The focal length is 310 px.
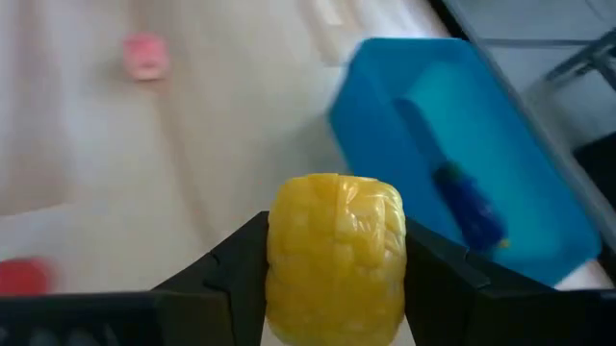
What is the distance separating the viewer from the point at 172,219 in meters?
0.178

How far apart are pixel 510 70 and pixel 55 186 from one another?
2699mm

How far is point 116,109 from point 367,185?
176mm

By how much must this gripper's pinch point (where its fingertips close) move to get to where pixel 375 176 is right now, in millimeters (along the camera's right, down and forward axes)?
(36, -15, 103)

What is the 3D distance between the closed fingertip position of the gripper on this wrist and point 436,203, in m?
0.085

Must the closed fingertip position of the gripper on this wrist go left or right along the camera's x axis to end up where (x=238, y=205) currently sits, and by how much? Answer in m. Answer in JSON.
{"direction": "left", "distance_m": 0.054}

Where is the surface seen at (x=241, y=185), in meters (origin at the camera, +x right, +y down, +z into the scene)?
(-0.043, 0.009, 0.203)

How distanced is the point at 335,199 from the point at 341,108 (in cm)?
15.9

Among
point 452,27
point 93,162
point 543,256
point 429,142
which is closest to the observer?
point 93,162

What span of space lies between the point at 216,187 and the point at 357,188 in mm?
130

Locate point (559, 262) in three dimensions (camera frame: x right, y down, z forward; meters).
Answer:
(0.165, 0.060, 0.202)

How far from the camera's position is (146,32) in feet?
0.738

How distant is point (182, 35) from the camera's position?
23.5cm

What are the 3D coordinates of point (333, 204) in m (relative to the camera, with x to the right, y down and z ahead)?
(0.007, 0.008, 0.082)

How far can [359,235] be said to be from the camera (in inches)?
3.11

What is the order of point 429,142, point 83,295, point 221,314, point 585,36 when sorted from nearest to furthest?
point 83,295, point 221,314, point 429,142, point 585,36

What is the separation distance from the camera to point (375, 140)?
0.203 m

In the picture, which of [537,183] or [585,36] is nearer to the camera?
[537,183]

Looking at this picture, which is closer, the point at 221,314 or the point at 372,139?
the point at 221,314

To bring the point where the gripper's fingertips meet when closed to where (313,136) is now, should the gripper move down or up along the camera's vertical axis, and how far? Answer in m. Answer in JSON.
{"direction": "up", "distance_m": 0.045}

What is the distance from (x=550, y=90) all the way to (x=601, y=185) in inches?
31.03

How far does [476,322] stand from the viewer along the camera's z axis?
59mm

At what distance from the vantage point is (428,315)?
0.076 metres

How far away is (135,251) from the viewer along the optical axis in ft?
0.540

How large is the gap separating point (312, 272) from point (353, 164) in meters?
0.162

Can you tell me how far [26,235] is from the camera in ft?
0.490
